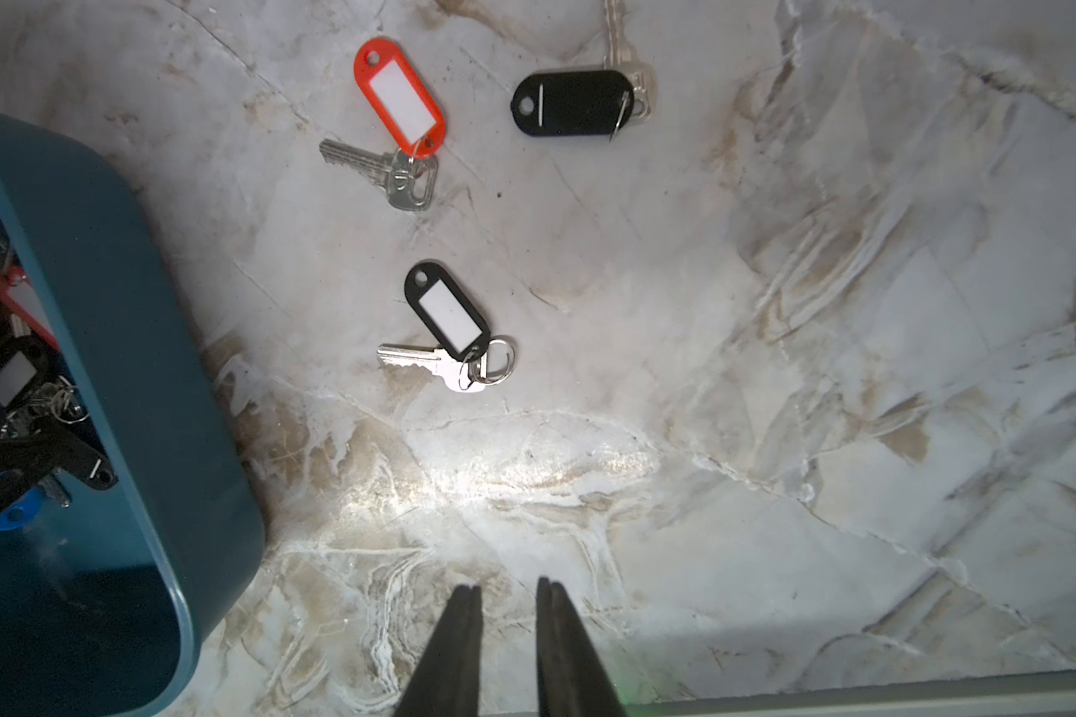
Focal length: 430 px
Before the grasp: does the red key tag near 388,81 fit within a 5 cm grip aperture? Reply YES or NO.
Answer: YES.
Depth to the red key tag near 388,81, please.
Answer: That's 18 cm.
